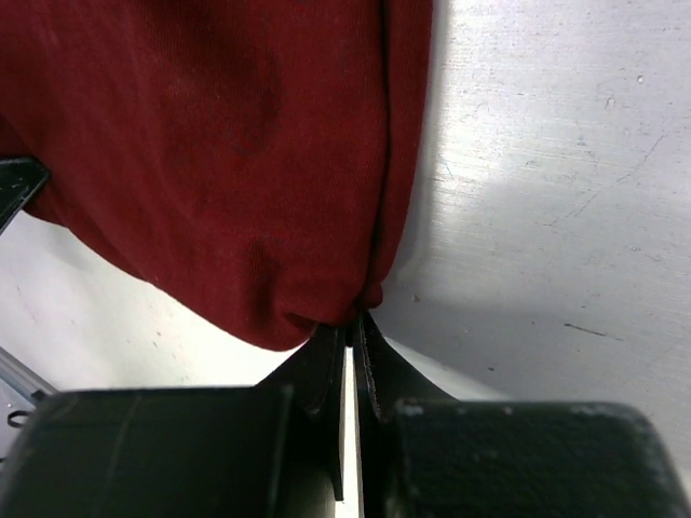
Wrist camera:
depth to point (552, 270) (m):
0.11
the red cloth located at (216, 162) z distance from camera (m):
0.14
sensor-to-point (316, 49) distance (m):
0.11
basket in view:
No
